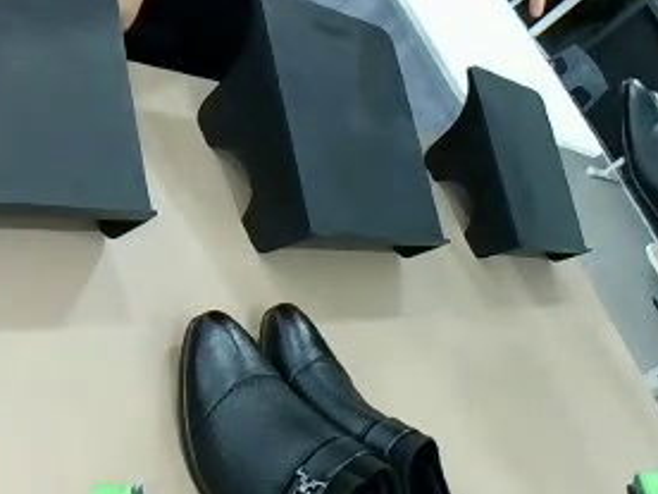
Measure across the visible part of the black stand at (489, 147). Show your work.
Real size ≈ 22.6 cm
Endpoints: (469, 83), (523, 254)
Apparent size = √((523 - 469)² + (254 - 83)²) = 179 px
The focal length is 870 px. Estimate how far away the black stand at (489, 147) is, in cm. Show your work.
Distance from the camera = focal length · real size / apparent size = 870 · 22.6 / 179 = 109.8 cm
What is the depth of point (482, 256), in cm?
107.1
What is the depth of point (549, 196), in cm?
115.0
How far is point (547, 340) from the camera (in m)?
1.079
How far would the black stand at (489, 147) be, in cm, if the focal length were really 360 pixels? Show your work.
Distance from the camera = focal length · real size / apparent size = 360 · 22.6 / 179 = 45.5 cm
